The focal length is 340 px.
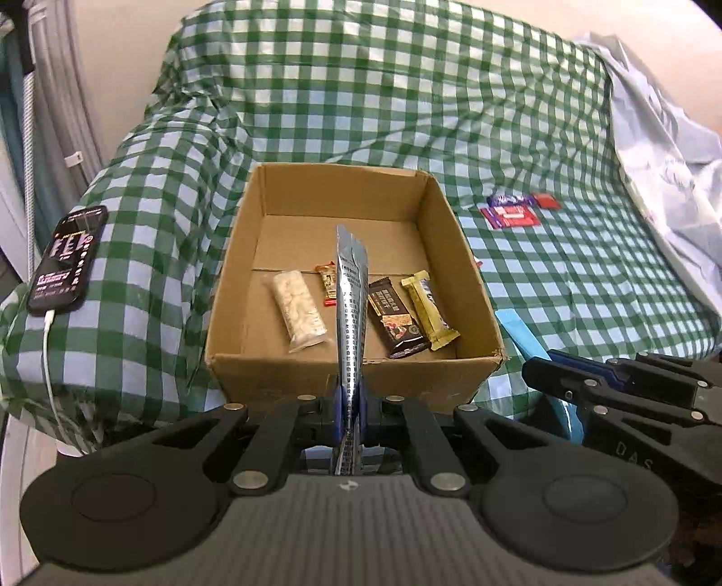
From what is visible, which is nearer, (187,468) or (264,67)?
(187,468)

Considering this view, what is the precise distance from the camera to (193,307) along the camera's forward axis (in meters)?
0.427

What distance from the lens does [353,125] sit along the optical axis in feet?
2.195

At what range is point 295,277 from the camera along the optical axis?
432 millimetres

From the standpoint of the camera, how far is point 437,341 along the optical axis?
1.323 feet

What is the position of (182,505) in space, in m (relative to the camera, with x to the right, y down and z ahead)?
(-0.030, 0.037, 0.047)

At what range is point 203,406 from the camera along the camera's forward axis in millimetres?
360

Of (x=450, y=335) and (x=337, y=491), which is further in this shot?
(x=450, y=335)

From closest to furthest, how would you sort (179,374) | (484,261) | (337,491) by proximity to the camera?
(337,491) → (179,374) → (484,261)

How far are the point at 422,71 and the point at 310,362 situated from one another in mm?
693

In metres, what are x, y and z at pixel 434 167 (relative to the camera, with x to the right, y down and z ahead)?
(0.181, -0.290, 0.677)

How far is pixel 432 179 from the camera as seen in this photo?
49.1 centimetres

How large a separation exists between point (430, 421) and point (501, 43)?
89.7 centimetres

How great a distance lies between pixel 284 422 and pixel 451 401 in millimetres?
306

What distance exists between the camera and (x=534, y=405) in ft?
1.288

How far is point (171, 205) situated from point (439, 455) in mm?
458

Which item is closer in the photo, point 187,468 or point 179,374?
point 187,468

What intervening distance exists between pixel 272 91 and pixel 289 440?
0.739 m

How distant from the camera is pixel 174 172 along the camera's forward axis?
43.3 centimetres

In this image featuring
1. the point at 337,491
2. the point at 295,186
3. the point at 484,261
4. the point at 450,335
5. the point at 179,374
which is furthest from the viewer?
the point at 484,261

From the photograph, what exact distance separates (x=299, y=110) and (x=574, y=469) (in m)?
0.761

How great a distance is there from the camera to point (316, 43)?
22.12 inches

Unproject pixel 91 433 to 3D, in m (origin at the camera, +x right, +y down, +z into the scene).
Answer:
(-0.282, 0.145, 0.262)
